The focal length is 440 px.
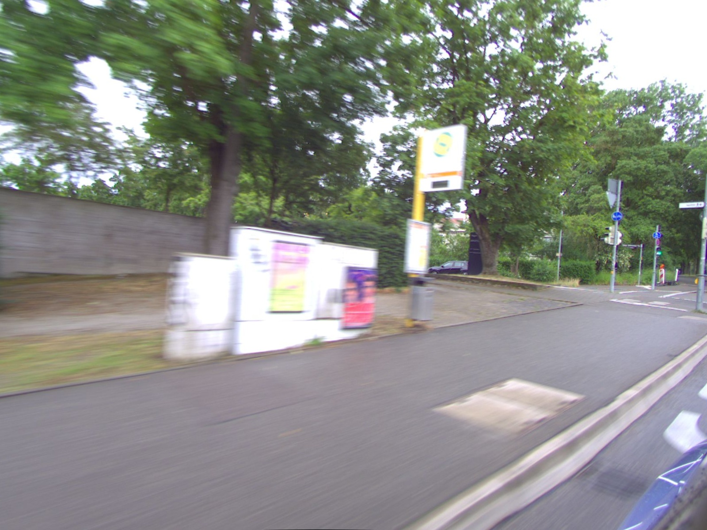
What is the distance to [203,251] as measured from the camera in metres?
4.92

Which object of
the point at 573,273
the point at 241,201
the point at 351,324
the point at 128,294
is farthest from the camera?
the point at 573,273

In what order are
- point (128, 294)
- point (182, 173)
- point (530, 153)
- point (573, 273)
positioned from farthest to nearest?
point (573, 273), point (182, 173), point (530, 153), point (128, 294)

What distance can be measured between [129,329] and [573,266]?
1379 inches

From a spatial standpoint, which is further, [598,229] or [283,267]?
[598,229]

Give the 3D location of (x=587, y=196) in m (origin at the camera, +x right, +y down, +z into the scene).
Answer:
(20.61, -5.87, 40.53)

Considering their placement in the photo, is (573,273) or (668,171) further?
(668,171)

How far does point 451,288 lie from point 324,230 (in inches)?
231

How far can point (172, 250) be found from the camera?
1168cm

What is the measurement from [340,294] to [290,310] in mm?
913

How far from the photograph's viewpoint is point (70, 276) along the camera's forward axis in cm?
968

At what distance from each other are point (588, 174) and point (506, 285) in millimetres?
30151

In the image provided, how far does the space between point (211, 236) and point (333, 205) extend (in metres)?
11.8

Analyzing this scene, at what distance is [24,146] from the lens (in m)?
11.9

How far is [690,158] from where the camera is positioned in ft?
121

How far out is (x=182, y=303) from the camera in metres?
4.76

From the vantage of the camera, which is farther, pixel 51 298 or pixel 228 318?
pixel 51 298

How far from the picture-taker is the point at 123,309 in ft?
24.4

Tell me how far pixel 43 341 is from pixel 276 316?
111 inches

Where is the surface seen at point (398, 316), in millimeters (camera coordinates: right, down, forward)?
(843, 954, 8494)

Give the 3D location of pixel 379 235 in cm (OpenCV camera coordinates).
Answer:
(73, -84, 1287)

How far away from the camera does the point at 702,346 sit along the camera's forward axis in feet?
25.2

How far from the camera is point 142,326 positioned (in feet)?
21.0
